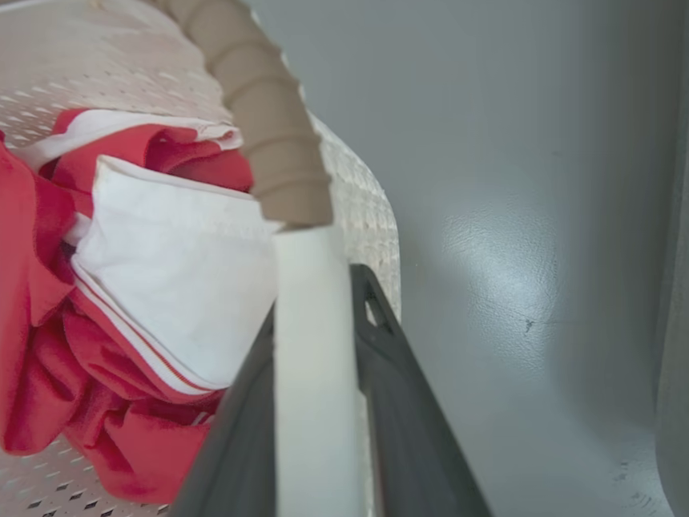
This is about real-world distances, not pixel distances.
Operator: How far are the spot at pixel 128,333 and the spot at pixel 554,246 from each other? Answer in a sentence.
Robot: Between the spot at pixel 128,333 and the spot at pixel 554,246, the distance is 33.6 cm.
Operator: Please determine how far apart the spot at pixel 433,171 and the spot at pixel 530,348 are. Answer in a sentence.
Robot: In the real scene, the spot at pixel 433,171 and the spot at pixel 530,348 are separated by 18.0 cm, point to point.
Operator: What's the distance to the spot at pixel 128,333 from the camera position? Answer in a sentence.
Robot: The camera's distance to the spot at pixel 128,333 comes out to 15.4 cm.
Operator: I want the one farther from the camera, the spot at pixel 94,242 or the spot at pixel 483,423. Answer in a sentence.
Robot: Of the spot at pixel 94,242 and the spot at pixel 483,423, the more remote from the camera is the spot at pixel 483,423.
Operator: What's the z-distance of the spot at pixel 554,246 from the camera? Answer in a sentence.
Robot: The spot at pixel 554,246 lies at roughly 35.1 cm from the camera.
